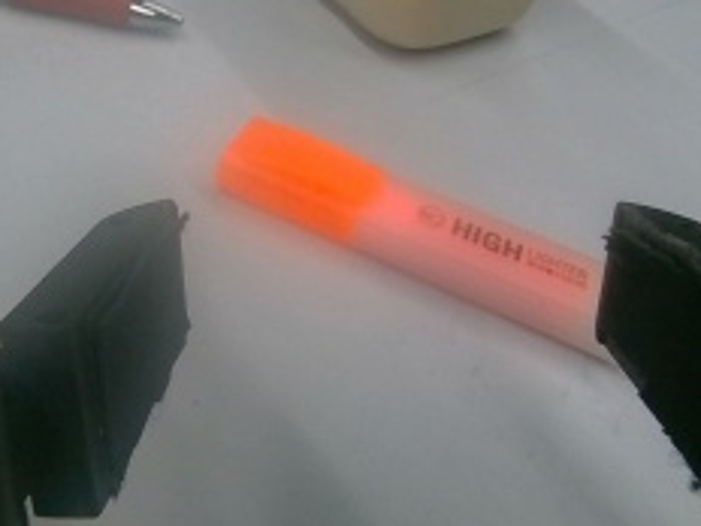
the point at column 487, row 64 camera range: 248mm
measured depth of the orange highlighter located at column 412, row 234: 167mm
the point at column 436, row 388 distance from viewpoint: 158mm
the point at column 403, row 524 depth value: 137mm
the point at column 149, row 107 depth (from camera): 192mm
